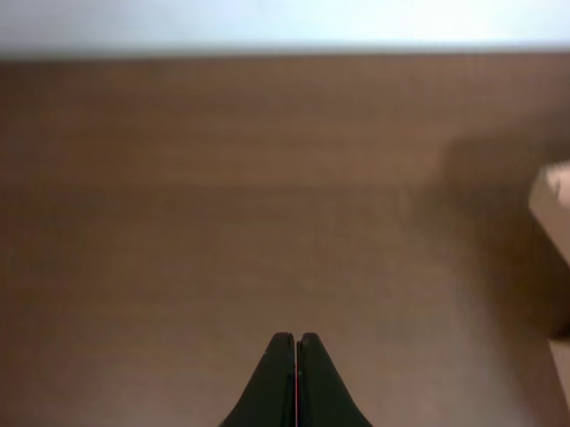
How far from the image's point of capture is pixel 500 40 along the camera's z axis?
39.5cm

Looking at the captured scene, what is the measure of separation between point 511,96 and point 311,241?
10.33 inches

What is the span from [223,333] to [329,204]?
16.2cm

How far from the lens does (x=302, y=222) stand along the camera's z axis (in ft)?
1.264

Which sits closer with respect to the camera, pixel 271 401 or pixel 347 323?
pixel 271 401

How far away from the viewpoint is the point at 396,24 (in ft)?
1.238

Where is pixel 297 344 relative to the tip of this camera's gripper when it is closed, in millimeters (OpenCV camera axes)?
(9, 88, 264)

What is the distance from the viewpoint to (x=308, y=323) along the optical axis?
0.365m

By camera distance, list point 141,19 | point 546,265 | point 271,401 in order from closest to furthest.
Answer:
point 271,401 → point 546,265 → point 141,19

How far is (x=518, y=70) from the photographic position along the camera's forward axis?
40.2 cm

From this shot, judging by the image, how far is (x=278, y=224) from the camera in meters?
0.386

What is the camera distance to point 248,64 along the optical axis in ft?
1.398

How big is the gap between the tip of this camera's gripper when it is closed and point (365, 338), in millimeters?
285

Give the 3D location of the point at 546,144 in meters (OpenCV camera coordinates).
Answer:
(0.270, -0.072, 0.383)

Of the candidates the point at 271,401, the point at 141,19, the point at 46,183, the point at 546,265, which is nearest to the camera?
the point at 271,401

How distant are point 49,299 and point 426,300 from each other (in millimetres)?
368

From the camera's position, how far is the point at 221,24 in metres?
0.388

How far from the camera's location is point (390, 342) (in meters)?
0.355

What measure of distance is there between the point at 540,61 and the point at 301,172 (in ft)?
0.946

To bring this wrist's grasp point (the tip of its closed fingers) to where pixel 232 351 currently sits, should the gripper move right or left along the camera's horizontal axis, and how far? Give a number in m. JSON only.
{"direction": "left", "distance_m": 0.053}

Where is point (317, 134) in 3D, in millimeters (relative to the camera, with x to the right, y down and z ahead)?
(34, -82, 403)

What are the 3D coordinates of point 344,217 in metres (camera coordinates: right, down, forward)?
(0.060, 0.004, 0.383)

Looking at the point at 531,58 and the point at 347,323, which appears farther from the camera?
the point at 531,58

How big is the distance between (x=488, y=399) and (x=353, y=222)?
202 mm

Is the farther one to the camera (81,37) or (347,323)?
(81,37)

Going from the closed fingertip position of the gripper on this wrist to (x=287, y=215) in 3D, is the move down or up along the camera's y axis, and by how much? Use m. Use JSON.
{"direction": "up", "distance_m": 0.032}

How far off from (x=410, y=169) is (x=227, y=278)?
0.213 meters
